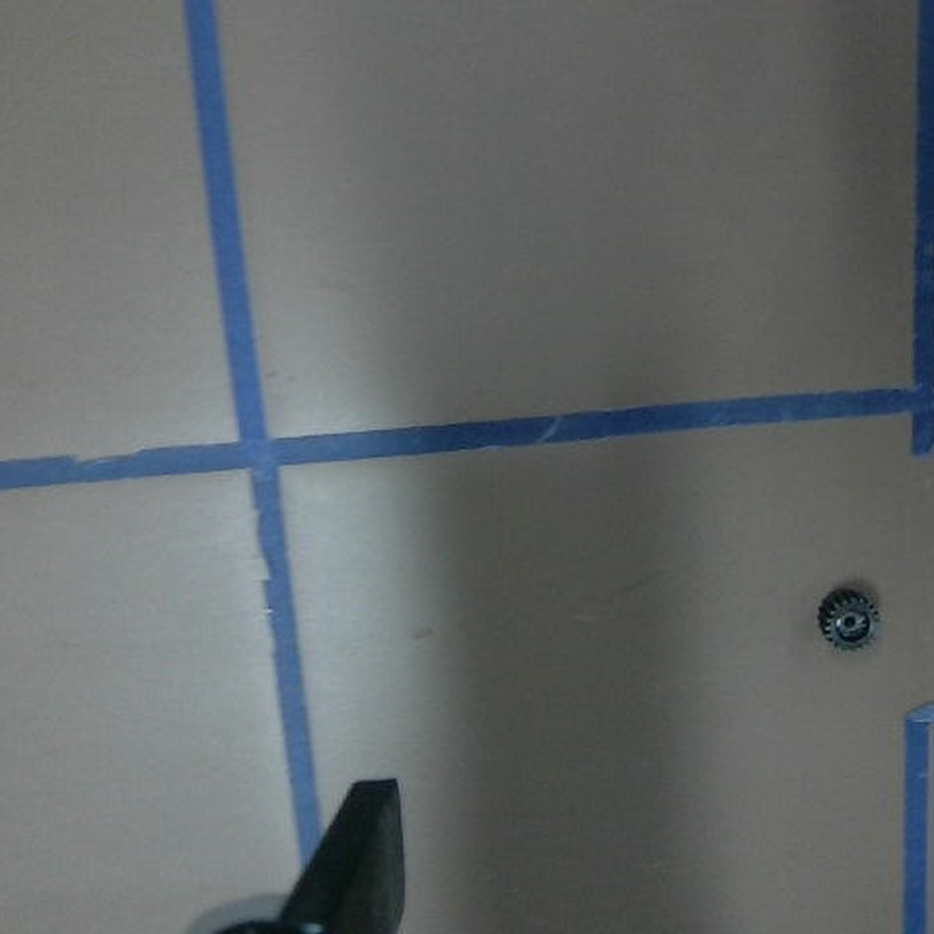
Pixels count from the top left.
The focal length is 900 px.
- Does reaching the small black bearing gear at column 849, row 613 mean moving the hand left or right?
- Right.
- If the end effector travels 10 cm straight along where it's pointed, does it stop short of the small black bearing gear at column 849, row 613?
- Yes.
